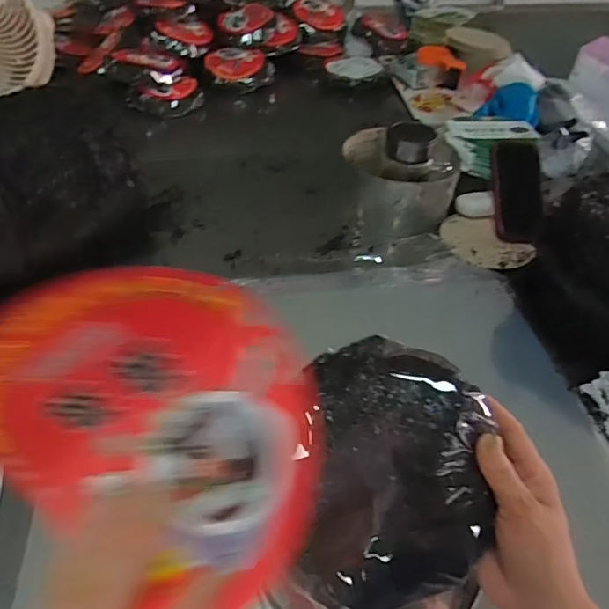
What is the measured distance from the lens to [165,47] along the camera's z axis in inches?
46.52

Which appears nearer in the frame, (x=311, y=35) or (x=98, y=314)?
(x=98, y=314)

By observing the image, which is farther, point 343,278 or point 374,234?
point 374,234

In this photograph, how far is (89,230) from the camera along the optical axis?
64.7 centimetres

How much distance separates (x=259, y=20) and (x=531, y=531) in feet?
4.24

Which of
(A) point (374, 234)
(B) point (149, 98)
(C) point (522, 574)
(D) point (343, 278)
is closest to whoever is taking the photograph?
(C) point (522, 574)

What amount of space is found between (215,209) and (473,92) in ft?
2.19

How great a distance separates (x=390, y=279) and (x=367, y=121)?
1.800 ft

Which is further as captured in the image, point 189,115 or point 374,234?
point 189,115

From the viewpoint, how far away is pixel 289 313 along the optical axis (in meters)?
0.72

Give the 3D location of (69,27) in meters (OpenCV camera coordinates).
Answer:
(-0.605, -0.713, 1.274)

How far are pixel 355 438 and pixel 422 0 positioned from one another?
1.67 m

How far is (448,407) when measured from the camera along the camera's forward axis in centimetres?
30.6

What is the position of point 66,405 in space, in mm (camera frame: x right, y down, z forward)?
(-93, 39, 192)

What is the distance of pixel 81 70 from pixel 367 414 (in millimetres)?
1202

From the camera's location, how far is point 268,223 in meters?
0.81

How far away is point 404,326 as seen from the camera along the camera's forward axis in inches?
28.42

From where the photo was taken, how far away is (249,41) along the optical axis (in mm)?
1230

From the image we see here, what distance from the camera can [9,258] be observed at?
605 mm

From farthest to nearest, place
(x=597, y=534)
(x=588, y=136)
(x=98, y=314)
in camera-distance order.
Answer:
(x=588, y=136), (x=597, y=534), (x=98, y=314)

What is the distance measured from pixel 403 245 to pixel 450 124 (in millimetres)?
290

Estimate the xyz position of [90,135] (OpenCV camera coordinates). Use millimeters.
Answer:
(-254, -200, 585)

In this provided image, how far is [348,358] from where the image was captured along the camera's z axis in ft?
1.13
